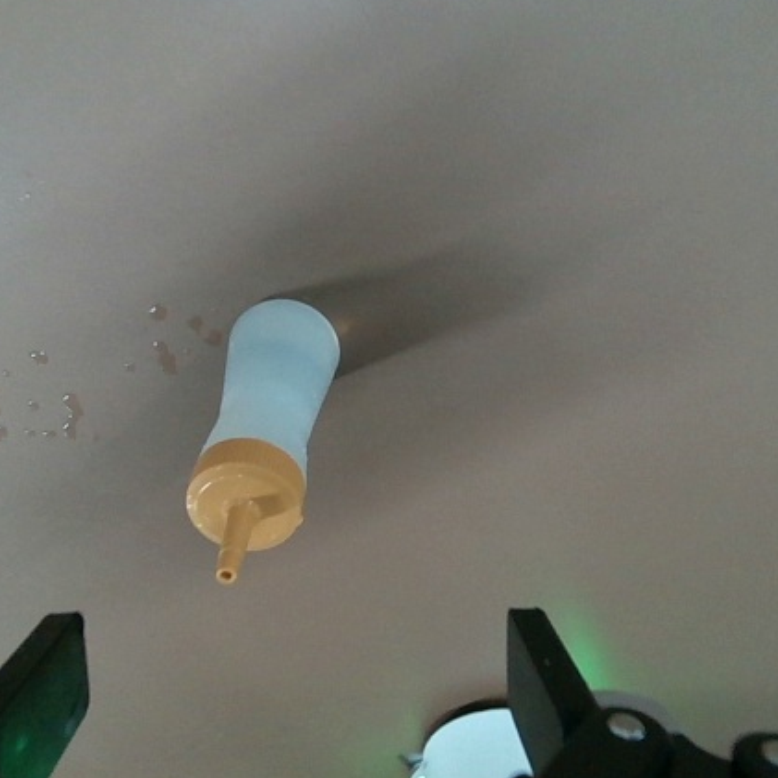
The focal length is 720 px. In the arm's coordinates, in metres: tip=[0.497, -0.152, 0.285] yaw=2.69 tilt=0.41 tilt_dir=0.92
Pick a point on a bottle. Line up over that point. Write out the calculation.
Bottle: at (268, 398)
Spot straight below the gripper: (363, 215)
Gap right in the image ~ -0.046 m
Gap up in the image ~ -0.071 m
Image right, in the arm's axes = (cos(yaw), sin(yaw)) = (cos(2.69), sin(2.69)) = (-0.900, 0.436)
Image up, in the arm's axes = (-sin(yaw), cos(yaw)) = (-0.436, -0.900)
Move = gap right * image right + gap up * image up = -0.046 * (-0.900, 0.436) + (-0.071) * (-0.436, -0.900) = (0.072, 0.044) m
Goal = tip + move = (0.497, -0.152) + (0.072, 0.044) = (0.569, -0.108) m
Length of the move = sqrt(0.072**2 + 0.044**2) = 0.084 m
Lined up already (within 0.02 m)? 0.084 >= 0.02, so no
